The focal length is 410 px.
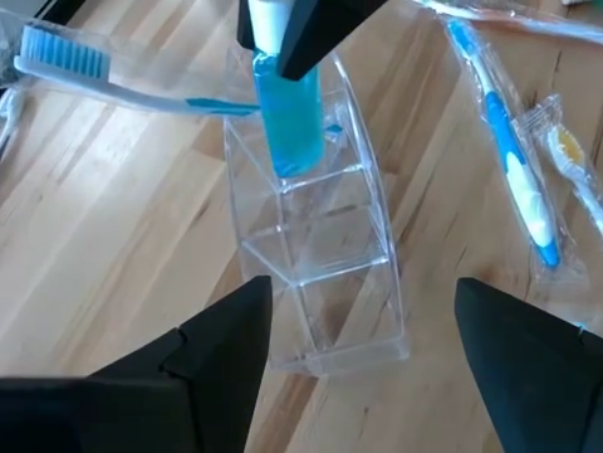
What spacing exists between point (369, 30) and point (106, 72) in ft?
0.741

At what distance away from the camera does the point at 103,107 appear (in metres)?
0.372

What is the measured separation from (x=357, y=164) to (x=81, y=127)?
0.833 feet

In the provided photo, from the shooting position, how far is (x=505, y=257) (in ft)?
0.730

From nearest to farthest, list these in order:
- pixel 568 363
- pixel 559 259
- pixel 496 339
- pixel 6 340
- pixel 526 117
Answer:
pixel 568 363, pixel 496 339, pixel 559 259, pixel 526 117, pixel 6 340

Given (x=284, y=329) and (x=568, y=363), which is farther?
(x=284, y=329)

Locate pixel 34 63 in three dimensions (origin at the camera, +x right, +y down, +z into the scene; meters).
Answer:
(-0.096, -0.059, 0.152)

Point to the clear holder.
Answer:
[320,257]

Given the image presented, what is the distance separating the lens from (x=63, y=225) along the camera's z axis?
0.326 metres

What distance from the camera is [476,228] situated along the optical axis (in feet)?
0.768

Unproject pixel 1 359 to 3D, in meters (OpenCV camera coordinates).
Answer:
(-0.205, 0.091, 0.287)

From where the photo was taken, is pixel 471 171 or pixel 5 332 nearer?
pixel 471 171

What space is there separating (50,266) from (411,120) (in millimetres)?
285

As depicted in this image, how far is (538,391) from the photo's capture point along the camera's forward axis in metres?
0.067

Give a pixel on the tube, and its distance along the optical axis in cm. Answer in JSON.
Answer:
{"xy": [290, 112], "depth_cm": 18.3}

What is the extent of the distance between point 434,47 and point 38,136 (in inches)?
13.80

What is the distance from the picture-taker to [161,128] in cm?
34.1

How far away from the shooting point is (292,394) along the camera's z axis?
0.224m

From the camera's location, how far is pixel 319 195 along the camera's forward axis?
0.899 ft
